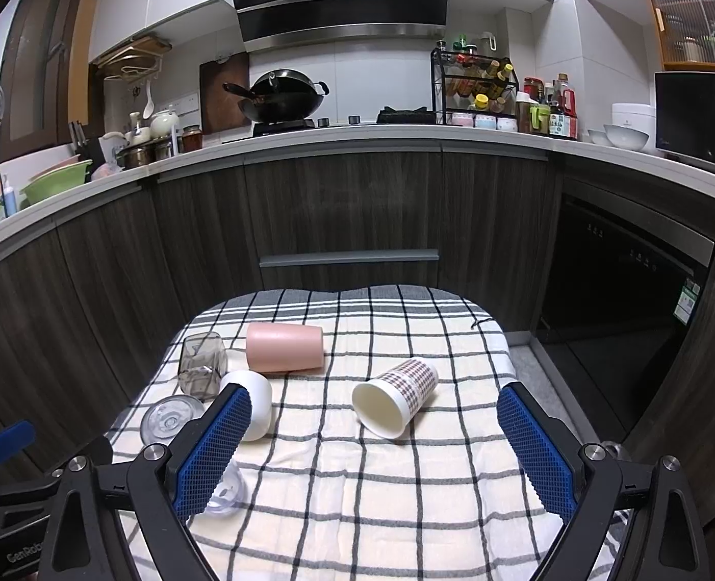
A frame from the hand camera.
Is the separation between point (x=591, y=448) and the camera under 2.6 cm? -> no
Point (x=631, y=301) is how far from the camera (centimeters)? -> I'd estimate 52.9 cm.
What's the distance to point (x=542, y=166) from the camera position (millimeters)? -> That's 800 mm.
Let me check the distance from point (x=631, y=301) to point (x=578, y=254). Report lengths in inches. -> 10.4 in
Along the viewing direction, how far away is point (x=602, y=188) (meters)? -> About 0.597 m from the camera.
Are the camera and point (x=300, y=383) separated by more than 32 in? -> no
